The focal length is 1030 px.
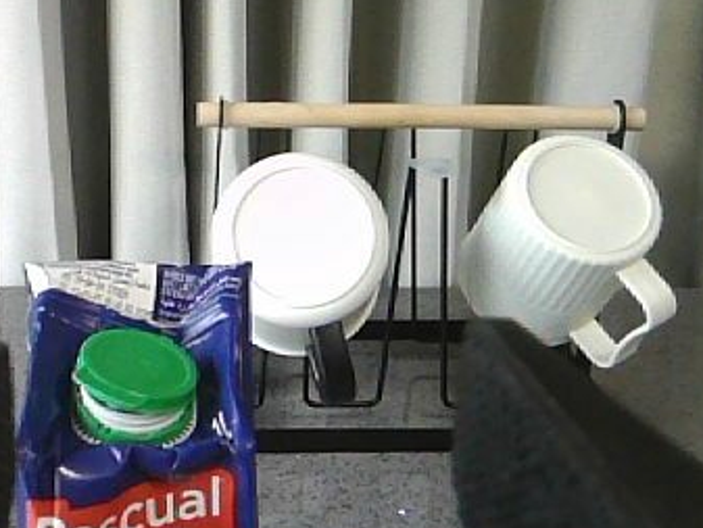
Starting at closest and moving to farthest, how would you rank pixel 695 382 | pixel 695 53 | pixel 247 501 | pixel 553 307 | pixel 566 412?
pixel 566 412, pixel 247 501, pixel 553 307, pixel 695 382, pixel 695 53

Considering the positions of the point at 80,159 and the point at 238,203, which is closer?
the point at 238,203

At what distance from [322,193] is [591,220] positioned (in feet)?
0.43

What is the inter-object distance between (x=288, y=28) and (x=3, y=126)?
0.668 feet

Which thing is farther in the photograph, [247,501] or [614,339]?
[614,339]

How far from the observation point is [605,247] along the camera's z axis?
0.50 meters

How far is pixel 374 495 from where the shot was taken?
0.53 meters

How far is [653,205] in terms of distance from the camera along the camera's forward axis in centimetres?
51.7

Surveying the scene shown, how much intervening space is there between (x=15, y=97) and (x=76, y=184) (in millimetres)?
79

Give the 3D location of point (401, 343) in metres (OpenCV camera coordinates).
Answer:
(0.031, 0.049, 0.663)

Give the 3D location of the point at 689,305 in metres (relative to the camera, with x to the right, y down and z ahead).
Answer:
(0.235, 0.027, 0.757)

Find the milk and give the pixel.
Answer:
(138, 497)

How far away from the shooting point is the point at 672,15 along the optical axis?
0.72 metres

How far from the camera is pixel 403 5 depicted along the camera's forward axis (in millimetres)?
677

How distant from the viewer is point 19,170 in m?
0.68

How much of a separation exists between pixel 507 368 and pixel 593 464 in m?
0.02

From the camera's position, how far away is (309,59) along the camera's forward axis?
2.208 ft

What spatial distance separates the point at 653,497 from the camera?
82 millimetres
